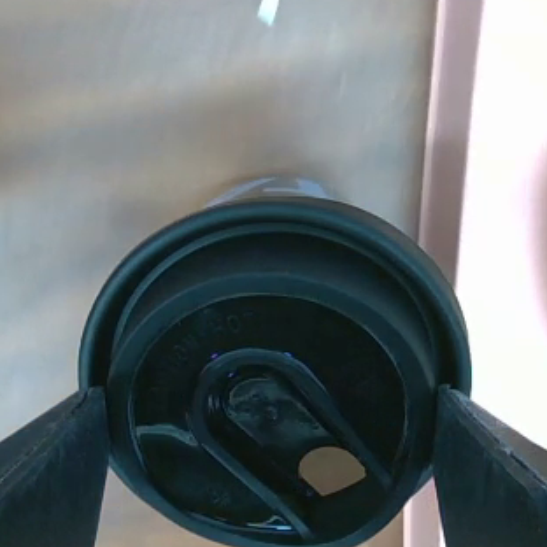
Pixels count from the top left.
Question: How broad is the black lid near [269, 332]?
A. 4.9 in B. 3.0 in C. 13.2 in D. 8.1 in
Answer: B.

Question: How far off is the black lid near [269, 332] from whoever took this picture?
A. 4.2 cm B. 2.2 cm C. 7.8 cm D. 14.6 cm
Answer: D.

